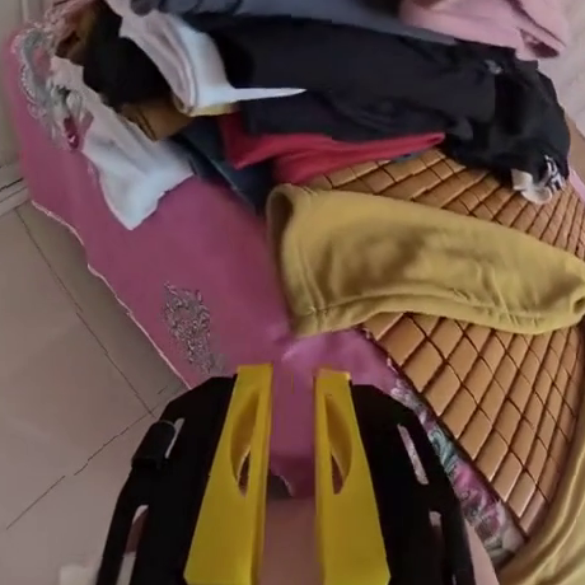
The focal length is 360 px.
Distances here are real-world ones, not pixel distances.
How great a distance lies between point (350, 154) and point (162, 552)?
306mm

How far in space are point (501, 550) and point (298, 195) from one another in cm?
32.8

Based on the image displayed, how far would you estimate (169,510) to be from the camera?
64mm

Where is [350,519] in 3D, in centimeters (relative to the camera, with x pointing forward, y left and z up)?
(6.3, -1.2, -4.6)

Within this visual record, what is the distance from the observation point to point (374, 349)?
255 millimetres

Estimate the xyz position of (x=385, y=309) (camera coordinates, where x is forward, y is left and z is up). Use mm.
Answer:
(257, -68, -11)

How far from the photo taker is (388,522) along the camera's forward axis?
0.063 m

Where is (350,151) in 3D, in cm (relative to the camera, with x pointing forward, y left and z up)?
(29.6, -4.8, 12.1)

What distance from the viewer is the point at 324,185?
0.973 feet

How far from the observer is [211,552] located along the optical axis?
0.182 ft

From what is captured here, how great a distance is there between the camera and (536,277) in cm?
35.3

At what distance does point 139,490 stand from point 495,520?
28.1cm

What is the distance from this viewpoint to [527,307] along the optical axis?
1.073 feet

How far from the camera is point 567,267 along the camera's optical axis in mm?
368

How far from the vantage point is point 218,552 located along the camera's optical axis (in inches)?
2.18
